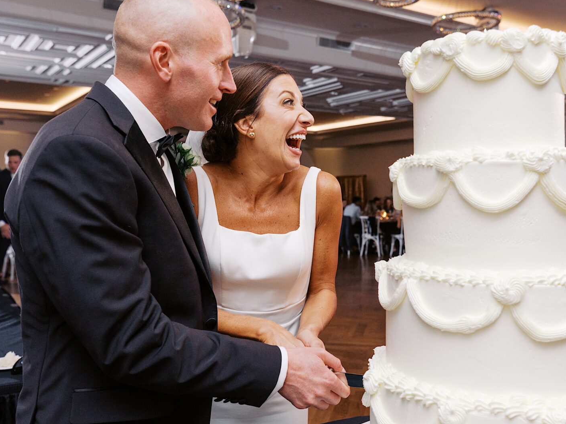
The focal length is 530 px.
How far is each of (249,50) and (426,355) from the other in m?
7.53

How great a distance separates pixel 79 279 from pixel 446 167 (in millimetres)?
843

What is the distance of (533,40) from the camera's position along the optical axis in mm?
1231

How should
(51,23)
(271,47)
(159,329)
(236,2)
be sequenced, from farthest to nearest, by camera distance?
(271,47)
(51,23)
(236,2)
(159,329)

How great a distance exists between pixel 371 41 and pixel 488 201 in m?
9.27

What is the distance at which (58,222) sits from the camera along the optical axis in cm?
99

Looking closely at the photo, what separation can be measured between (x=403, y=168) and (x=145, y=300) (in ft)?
2.46

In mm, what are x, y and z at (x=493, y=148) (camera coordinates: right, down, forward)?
(501, -152, 1249)

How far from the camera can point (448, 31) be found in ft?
22.6

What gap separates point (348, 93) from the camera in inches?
462

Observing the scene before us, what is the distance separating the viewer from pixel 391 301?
140 cm

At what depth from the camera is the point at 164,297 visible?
1192mm

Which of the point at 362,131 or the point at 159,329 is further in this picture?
the point at 362,131

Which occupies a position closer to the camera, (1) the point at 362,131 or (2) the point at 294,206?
(2) the point at 294,206

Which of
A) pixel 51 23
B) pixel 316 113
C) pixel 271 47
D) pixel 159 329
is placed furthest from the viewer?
pixel 316 113

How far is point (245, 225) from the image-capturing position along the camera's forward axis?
1854 mm

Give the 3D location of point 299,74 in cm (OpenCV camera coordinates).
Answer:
(32, -263, 1014)

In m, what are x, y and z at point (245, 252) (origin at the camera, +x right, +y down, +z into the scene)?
(-0.13, 0.14, 1.81)

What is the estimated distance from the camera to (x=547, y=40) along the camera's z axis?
1232 mm

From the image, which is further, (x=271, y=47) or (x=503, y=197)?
(x=271, y=47)

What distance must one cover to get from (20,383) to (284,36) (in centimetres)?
784

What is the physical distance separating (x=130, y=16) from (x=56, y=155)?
397 millimetres

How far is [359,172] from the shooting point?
64.1ft
